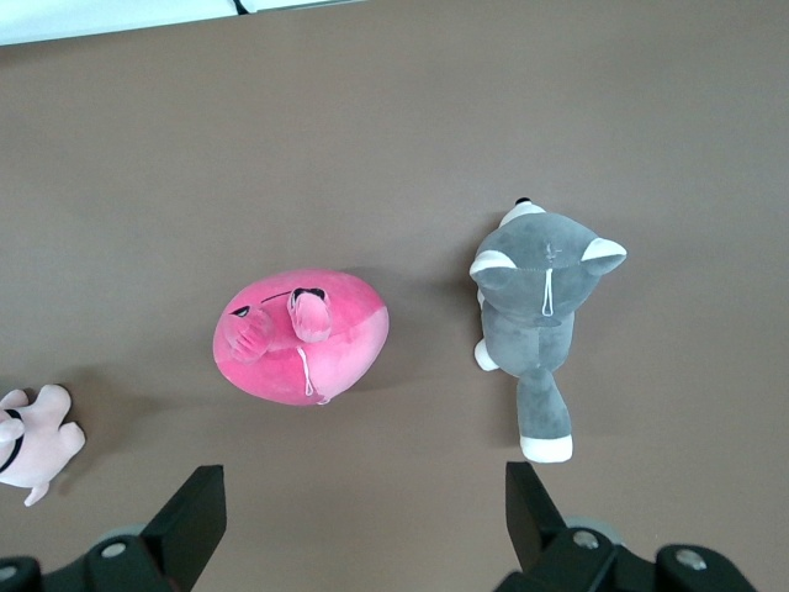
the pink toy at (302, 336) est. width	18 cm
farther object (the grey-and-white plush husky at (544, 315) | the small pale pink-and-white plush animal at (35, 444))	The small pale pink-and-white plush animal
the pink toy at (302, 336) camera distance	42 cm
